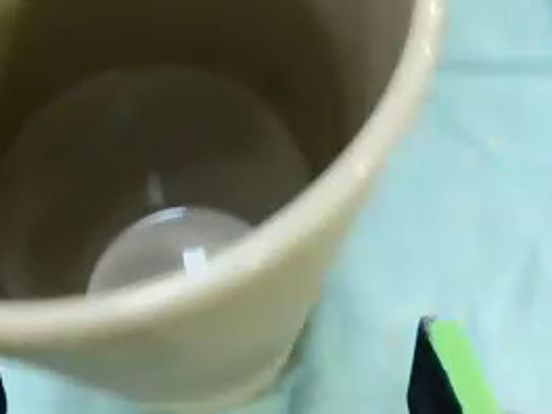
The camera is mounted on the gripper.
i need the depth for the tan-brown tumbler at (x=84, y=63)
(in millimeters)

144

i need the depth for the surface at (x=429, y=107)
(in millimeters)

249

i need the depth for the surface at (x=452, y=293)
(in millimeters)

225

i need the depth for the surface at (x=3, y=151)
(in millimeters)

143

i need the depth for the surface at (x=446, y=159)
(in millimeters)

242

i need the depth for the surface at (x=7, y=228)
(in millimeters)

149

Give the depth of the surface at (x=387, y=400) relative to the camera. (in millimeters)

213

